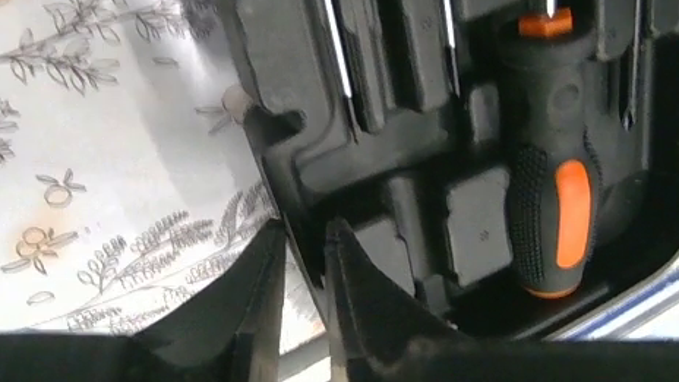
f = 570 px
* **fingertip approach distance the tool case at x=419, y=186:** 1.9 cm
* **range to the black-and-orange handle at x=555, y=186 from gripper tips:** 7.3 cm
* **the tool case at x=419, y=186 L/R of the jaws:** right
